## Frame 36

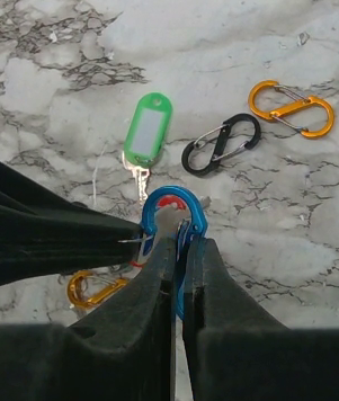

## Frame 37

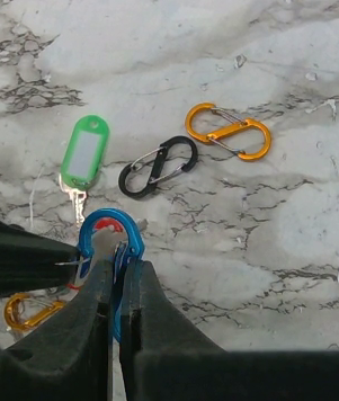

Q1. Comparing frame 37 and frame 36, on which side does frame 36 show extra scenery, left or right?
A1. left

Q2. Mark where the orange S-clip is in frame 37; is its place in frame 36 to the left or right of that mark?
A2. right

